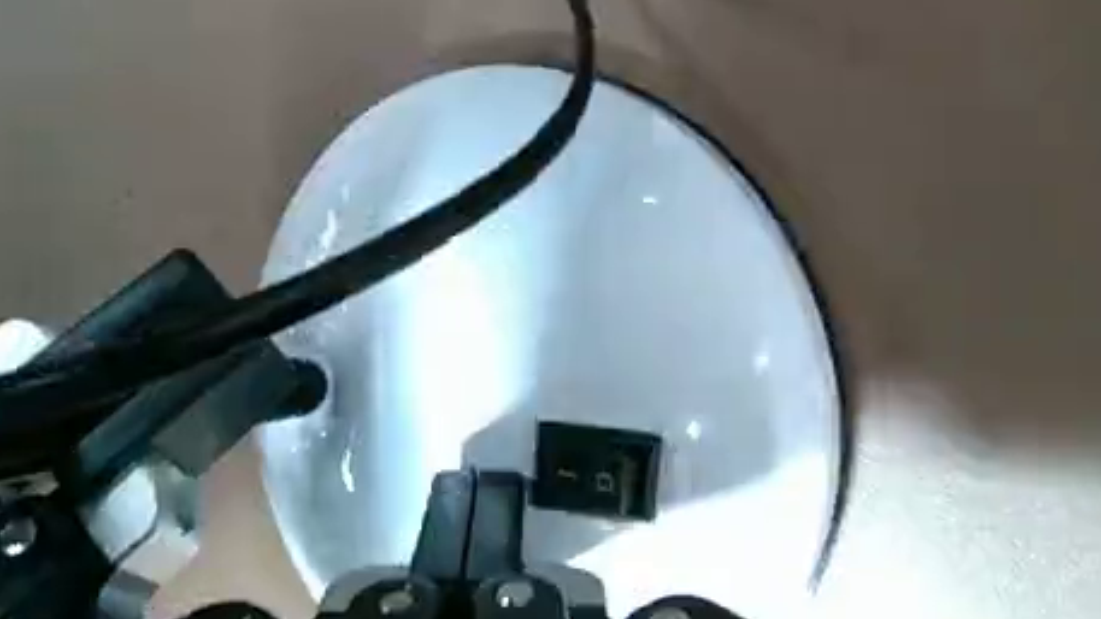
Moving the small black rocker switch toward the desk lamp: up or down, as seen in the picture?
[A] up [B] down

[A]

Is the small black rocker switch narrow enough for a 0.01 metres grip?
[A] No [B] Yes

[A]

